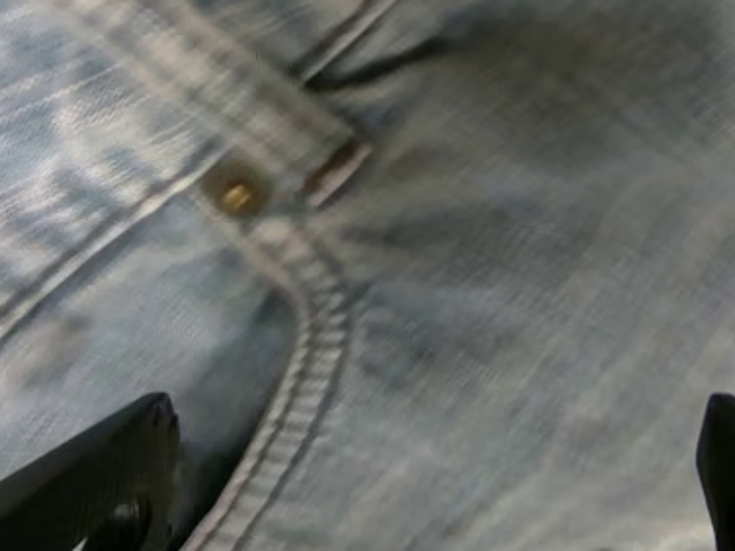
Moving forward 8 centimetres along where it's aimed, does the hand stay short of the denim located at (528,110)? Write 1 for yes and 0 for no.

0

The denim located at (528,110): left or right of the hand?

right

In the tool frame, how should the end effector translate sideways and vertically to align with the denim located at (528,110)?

right: 1.5 centimetres, up: 3.8 centimetres

